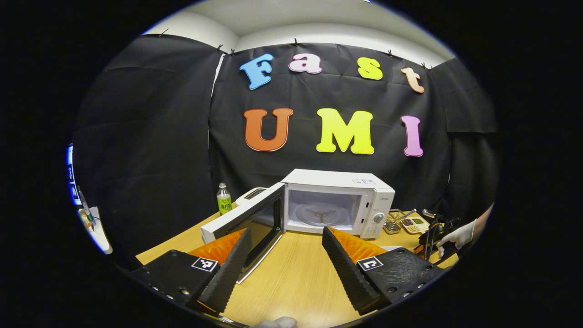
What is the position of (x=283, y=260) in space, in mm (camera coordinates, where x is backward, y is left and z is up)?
(-351, 19, -323)

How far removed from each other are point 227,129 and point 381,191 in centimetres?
85.4

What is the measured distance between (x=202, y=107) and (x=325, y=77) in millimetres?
800

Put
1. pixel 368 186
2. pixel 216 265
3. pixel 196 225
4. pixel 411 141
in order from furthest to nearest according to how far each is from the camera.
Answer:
pixel 411 141, pixel 196 225, pixel 368 186, pixel 216 265

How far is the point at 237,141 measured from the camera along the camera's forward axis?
809 millimetres

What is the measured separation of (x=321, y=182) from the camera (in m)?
0.471

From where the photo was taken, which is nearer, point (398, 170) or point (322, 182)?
point (322, 182)

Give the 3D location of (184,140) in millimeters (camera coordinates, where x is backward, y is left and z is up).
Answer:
(-664, 610, 164)

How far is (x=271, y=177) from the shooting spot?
0.812 meters

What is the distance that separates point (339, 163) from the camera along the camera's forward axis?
767mm

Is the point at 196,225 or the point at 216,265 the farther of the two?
the point at 196,225

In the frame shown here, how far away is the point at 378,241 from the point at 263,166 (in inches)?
27.93

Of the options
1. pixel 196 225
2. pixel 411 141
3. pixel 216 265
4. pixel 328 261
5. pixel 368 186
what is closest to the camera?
pixel 216 265

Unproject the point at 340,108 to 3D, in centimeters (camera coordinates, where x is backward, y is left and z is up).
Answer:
(-73.9, -28.7, 37.7)

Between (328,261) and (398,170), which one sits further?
(398,170)

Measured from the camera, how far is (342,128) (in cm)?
74.6

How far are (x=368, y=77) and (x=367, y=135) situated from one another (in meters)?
0.455

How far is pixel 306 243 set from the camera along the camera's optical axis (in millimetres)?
444

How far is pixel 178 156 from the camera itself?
64.3cm

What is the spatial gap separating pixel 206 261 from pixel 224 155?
84.5cm

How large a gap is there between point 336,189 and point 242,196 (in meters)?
0.342

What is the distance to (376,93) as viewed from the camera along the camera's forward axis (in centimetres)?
67.5

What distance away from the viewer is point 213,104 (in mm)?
794
